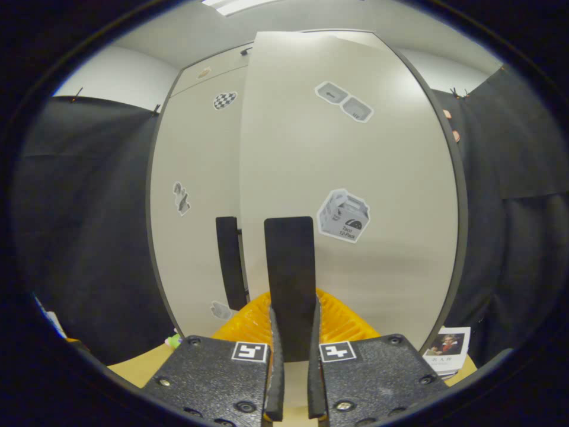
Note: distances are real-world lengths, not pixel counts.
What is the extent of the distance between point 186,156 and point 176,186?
63mm

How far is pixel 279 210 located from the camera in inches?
6.72

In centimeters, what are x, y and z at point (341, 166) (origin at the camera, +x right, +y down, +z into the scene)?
(5.1, -4.8, 16.2)

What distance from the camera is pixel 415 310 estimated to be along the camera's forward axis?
0.462 feet

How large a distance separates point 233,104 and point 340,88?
19.6 cm

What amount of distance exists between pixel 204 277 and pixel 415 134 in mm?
374

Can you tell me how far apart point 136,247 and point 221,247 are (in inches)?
31.26

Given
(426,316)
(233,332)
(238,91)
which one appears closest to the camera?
(233,332)

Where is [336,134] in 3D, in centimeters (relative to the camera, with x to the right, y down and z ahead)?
(4.9, -8.6, 16.3)

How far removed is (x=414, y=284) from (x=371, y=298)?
1.85 inches

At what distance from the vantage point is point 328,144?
0.539ft

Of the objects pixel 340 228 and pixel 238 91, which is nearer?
pixel 340 228

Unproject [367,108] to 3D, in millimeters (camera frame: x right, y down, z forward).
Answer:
(84, -125, 156)

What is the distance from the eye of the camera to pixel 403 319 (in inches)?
5.65

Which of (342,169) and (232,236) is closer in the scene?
(342,169)

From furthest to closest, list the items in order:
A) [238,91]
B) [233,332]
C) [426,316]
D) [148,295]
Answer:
[148,295] → [238,91] → [426,316] → [233,332]

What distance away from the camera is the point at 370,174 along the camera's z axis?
156 mm

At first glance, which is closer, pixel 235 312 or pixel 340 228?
pixel 340 228

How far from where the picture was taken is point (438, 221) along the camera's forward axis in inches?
5.51

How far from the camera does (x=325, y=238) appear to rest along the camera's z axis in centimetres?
16.1

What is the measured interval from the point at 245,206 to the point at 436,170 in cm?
19.6

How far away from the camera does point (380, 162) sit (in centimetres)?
15.4

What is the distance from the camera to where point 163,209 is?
0.977 ft
